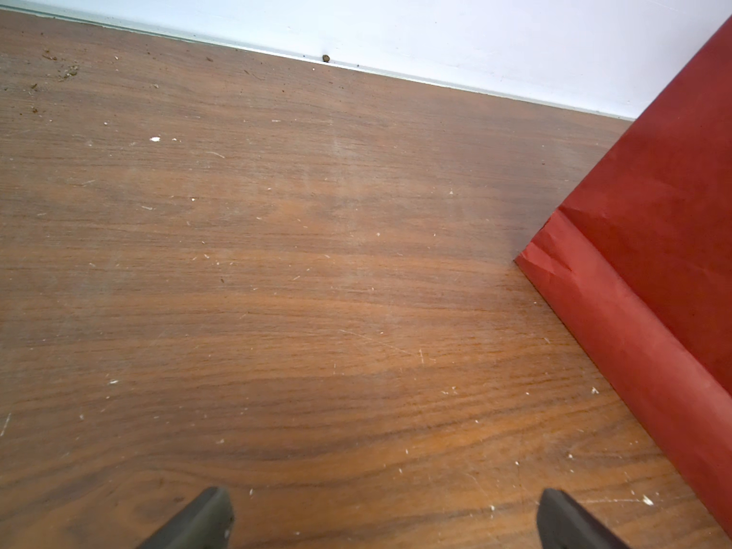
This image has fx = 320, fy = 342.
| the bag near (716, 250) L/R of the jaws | Right |
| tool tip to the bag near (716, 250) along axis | 8 cm |
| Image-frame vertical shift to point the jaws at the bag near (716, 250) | Up |
